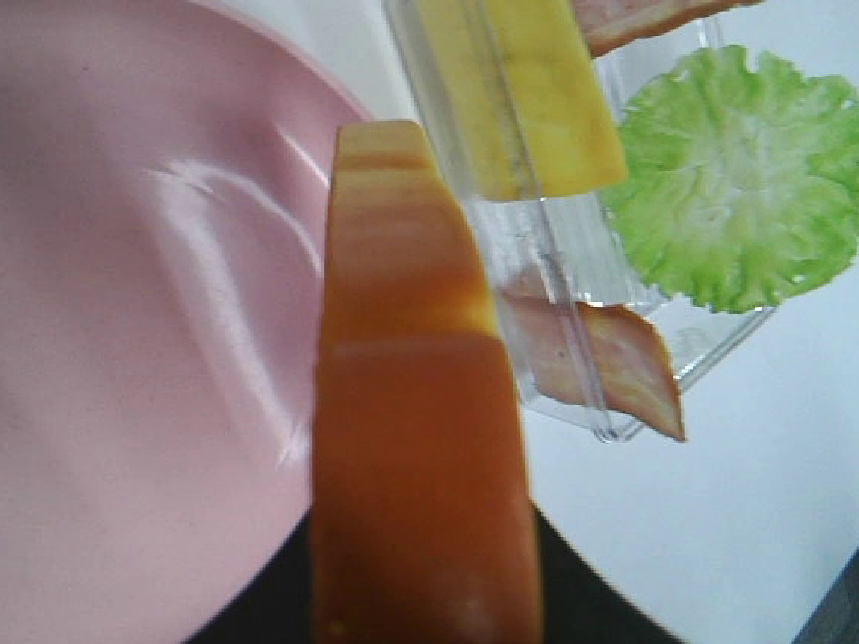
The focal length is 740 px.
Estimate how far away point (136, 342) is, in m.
0.22
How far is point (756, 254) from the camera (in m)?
0.33
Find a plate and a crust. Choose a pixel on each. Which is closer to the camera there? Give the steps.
Plate: at (100, 380), depth: about 21.2 cm
Crust: at (421, 501), depth: about 6.6 cm
Compare the depths: 6.6 < 21.2
Closer: crust
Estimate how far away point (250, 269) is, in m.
0.23
